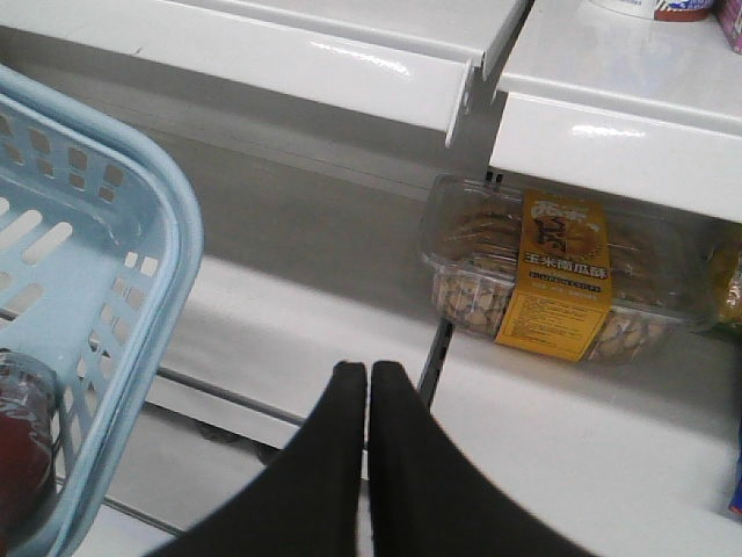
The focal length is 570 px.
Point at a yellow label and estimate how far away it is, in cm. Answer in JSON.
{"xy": [560, 302], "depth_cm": 46.1}
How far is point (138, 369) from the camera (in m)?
0.211
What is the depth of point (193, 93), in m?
0.740
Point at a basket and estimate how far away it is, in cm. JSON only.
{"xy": [101, 234], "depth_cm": 30.6}
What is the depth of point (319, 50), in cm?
26.4
